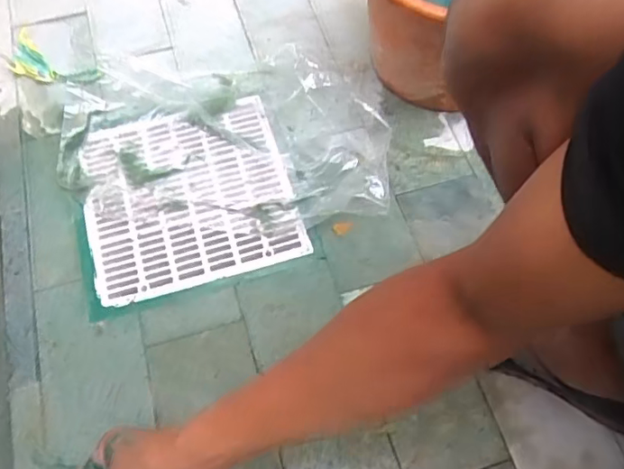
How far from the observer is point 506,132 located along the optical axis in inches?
12.03

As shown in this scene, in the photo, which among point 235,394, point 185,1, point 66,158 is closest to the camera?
point 235,394

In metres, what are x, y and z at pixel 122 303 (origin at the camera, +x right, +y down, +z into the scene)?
(-0.198, 0.072, 0.586)

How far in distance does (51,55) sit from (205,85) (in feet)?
0.677

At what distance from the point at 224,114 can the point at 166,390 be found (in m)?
0.333

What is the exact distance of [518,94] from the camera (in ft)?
0.927

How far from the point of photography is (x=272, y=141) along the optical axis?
671mm

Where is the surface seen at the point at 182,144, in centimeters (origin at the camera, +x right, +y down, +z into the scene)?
(-15.5, -10.8, 67.2)

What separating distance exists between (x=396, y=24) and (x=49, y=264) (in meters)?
0.445

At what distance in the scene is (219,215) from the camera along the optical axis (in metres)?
0.629

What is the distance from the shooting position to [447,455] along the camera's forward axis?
0.521 meters

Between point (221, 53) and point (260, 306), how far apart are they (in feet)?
1.191

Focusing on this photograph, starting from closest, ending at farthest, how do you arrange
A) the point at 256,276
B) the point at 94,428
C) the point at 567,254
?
1. the point at 567,254
2. the point at 94,428
3. the point at 256,276

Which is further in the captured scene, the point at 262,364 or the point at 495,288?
the point at 262,364

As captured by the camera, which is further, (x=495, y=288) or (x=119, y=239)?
(x=119, y=239)

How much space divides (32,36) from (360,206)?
0.502m

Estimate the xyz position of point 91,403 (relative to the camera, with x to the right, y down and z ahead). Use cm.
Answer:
(-21.1, 16.2, 54.0)

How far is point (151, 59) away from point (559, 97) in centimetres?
60.3

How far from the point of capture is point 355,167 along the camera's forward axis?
25.12 inches

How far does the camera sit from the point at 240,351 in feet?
1.847

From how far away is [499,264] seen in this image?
0.301 m

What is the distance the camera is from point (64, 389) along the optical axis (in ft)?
1.785

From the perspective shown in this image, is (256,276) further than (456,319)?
Yes
